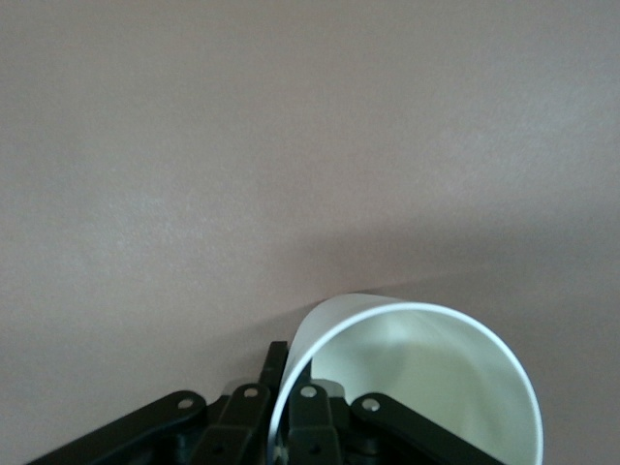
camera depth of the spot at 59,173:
186 millimeters
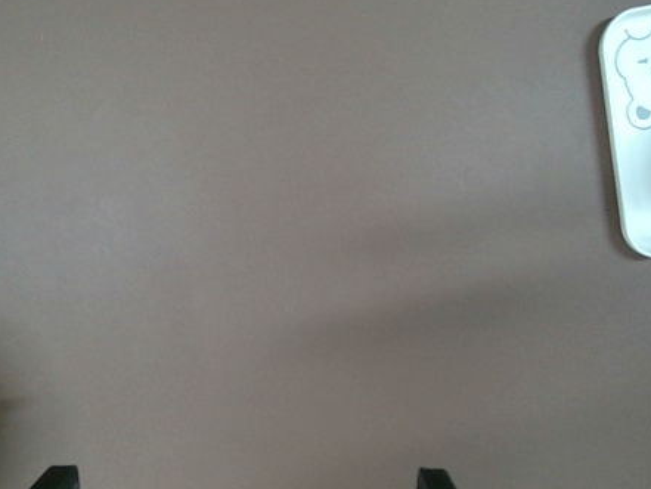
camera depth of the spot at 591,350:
548 millimeters
